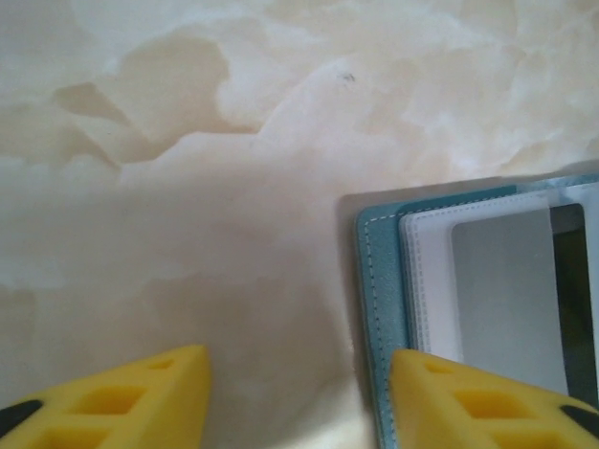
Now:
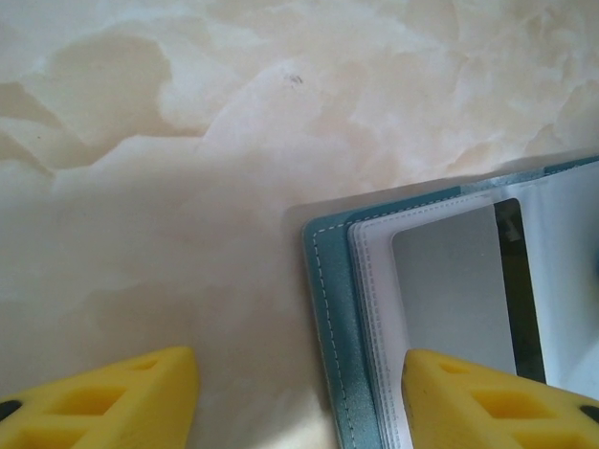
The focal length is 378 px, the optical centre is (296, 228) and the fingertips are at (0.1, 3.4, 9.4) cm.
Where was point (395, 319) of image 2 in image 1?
[443, 314]
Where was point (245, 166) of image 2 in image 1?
[297, 163]
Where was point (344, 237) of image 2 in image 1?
[396, 228]
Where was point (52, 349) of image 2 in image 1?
[113, 334]
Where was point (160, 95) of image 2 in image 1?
[218, 93]
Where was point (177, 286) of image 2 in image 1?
[229, 277]
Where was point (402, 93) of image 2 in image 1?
[455, 90]
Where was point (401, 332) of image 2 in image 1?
[451, 329]
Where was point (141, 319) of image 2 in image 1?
[194, 308]
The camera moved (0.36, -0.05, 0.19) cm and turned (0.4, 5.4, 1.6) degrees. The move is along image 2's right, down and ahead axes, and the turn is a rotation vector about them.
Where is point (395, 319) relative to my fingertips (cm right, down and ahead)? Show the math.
Same point in image 1: (443, 314)
Lens distortion: small
Corrected for the turn = (443, 314) rotated by (-0.4, -5.4, -1.6) degrees = (406, 310)
Shift in x = 406 - 395 = 11 px
Pixels from centre = 406 - 296 = 110 px
Depth = (focal length * move right - pixels from centre * move ahead) / shift = (378 * 0.36 - 110 * 0.19) / 11 = (136.08 - 20.9) / 11 = 115.18 / 11 = 10.5 cm
Right of the camera = (x - centre x) * depth / focal length = (395 - 296) * 10.5 / 378 = 2.8 cm
Down from the camera = (y - centre y) * depth / focal length = (319 - 228) * 10.5 / 378 = 2.5 cm
From the fingertips = (right, down, depth) - fingertips = (2.8, 2.5, 10.5) - (0.1, 3.4, 9.4) = (2.7, -0.9, 1.1) cm
Between the fingers? maybe
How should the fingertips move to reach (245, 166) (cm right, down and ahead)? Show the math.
Same point in image 1: (297, 163)
Lens distortion: small
Corrected for the turn = (297, 163) rotated by (-0.4, -5.4, -1.6) degrees = (260, 166)
Shift in x = 260 - 245 = 15 px
Pixels from centre = 260 - 296 = -36 px
Depth = (focal length * move right - pixels from centre * move ahead) / shift = (378 * 0.36 - (-36) * 0.19) / 15 = (136.08 - (-6.84)) / 15 = 142.92 / 15 = 9.5 cm
Right of the camera = (x - centre x) * depth / focal length = (245 - 296) * 9.5 / 378 = -1.3 cm
Down from the camera = (y - centre y) * depth / focal length = (166 - 228) * 9.5 / 378 = -1.6 cm
From the fingertips = (right, down, depth) - fingertips = (-1.3, -1.6, 9.5) - (0.1, 3.4, 9.4) = (-1.4, -5.0, 0.1) cm
Between the fingers? no
